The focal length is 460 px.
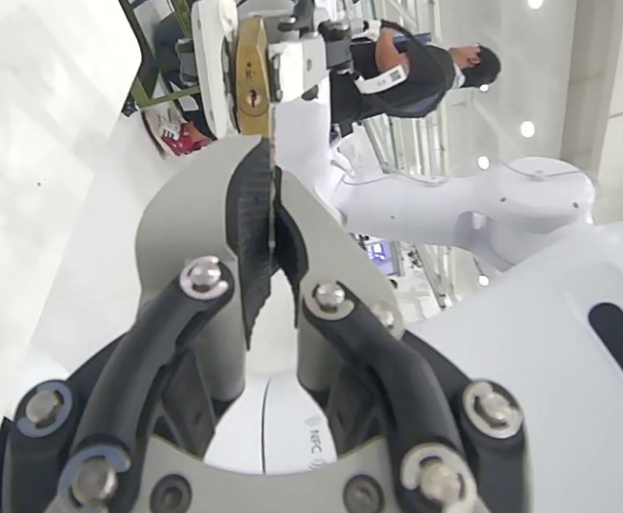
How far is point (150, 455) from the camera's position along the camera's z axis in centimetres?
6.8

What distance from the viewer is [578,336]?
0.34m

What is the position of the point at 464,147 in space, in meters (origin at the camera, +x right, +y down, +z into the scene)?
(1.926, -1.354, 5.692)

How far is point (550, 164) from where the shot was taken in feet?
1.75

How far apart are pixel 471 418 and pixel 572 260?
35.9cm

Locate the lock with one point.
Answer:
(251,75)

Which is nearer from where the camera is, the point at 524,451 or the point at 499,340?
the point at 524,451

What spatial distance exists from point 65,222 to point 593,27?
450.3 cm

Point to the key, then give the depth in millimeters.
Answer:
(272, 194), 122 millimeters

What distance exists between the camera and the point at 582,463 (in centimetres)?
30.1

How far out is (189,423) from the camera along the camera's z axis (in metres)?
0.09

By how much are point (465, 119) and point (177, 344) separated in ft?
19.78

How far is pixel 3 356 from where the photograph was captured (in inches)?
11.71

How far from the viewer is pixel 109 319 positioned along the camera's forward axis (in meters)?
1.64

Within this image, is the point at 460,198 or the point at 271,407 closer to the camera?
the point at 271,407

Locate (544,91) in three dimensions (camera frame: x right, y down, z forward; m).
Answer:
(2.380, -1.656, 4.516)

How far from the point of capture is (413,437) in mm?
71

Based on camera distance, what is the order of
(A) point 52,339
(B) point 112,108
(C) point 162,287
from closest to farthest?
(C) point 162,287 < (B) point 112,108 < (A) point 52,339

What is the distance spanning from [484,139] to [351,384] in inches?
239.23
